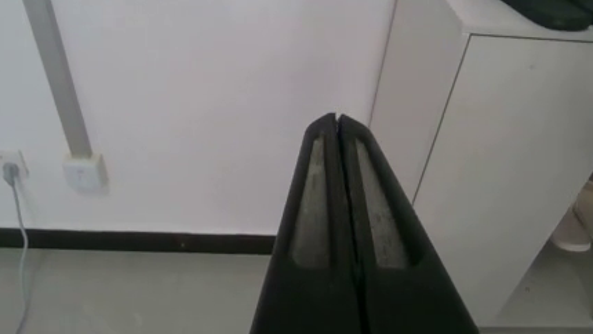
Prompt: Find the depth of the surface at (236,35). Tell me briefly.
Response: Roughly 20.0 inches from the viewpoint.

Prompt: Say which is nearer to the lens: the surface at (208,25) or the surface at (80,130). Tell me briefly.
Response: The surface at (208,25), by the look of it.

Prompt: Tell me how much more distant the surface at (578,206) is than the surface at (182,3). Tell me briefly.
Response: Around 3.3 inches, I think.

Prompt: So how far away from us is the surface at (564,293) in this picture? Tell me briefly.
Response: I'd estimate 25.8 inches.

Prompt: What's the depth of the surface at (477,113) in this frame? Tell me briefly.
Response: About 14.0 inches.

Prompt: Say how far the surface at (578,206) is from the surface at (80,130). Tell me briefly.
Response: roughly 25.0 inches

